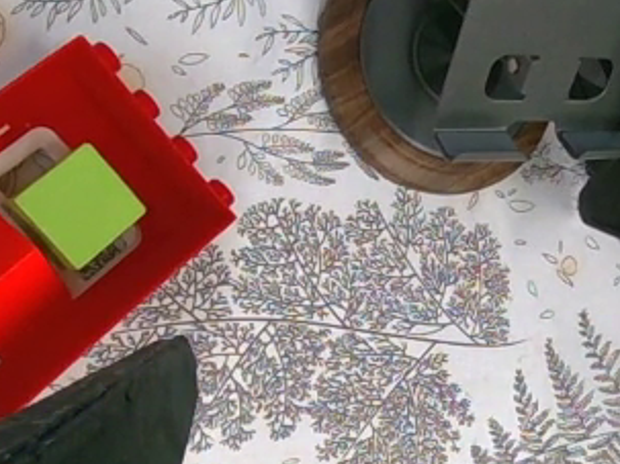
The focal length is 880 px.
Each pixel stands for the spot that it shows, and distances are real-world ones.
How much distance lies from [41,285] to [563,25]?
0.522 ft

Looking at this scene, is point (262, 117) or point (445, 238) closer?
point (262, 117)

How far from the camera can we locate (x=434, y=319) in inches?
12.41

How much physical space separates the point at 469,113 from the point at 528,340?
113 mm

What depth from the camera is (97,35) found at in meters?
0.281

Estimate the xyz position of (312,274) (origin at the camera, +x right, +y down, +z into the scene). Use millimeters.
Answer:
(2, 15, 301)

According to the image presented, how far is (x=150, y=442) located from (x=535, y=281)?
0.225 m

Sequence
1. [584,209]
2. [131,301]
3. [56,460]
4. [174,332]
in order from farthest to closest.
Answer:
[584,209] → [174,332] → [131,301] → [56,460]

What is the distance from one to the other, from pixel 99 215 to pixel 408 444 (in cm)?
13.5

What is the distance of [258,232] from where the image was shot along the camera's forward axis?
0.295 meters

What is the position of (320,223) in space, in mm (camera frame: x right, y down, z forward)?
(5, -3, 303)

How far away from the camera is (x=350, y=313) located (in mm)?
305

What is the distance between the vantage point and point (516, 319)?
32.7 cm

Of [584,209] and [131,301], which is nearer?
[131,301]

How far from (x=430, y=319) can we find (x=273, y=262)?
6.2cm

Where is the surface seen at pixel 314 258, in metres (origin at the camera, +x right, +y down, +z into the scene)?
(0.003, 0.009, 0.301)

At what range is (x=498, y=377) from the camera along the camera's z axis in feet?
1.060

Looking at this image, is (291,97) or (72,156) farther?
(291,97)

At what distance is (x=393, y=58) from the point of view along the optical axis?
11.82 inches

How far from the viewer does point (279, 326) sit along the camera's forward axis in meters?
0.297

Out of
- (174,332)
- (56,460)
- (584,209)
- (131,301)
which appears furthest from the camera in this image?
(584,209)

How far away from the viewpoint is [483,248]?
1.057 ft

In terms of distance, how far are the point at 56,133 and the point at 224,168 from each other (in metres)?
0.051
